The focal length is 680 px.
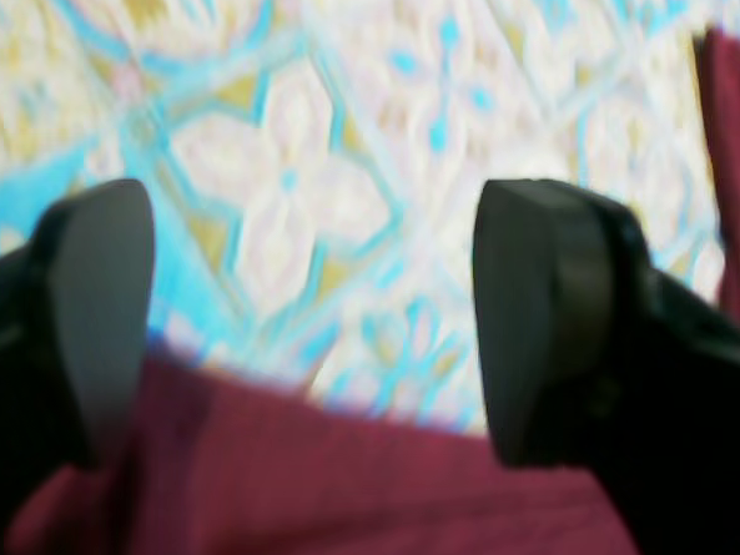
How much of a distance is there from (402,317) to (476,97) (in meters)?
0.104

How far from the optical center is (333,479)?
21.2 cm

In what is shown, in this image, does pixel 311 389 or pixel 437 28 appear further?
pixel 437 28

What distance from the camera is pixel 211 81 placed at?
0.735 ft

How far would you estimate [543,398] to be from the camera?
85mm

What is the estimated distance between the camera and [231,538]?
0.186 metres

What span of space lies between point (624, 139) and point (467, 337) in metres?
0.149

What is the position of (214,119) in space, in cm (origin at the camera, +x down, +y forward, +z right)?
(-5.3, 22.2, -5.2)

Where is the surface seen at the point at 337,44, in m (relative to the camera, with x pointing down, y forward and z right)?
(-0.088, 0.254, -0.013)

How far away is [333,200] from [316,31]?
0.064 meters

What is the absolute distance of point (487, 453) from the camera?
0.253 m

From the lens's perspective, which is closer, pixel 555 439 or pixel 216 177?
pixel 555 439

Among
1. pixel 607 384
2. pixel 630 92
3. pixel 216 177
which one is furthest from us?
pixel 630 92

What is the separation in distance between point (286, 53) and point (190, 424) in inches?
5.27

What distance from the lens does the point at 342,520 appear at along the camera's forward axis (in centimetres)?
20.8

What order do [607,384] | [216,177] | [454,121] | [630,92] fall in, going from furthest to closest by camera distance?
[630,92] → [454,121] → [216,177] → [607,384]

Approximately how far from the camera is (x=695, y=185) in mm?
372

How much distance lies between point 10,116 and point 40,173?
0.018 m

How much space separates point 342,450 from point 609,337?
0.493 feet

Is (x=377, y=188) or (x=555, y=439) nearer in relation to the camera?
(x=555, y=439)

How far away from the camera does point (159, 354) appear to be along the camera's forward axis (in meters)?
0.202

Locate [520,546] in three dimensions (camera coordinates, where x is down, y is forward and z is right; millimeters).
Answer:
(94, 240, 52)

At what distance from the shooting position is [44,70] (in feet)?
0.639
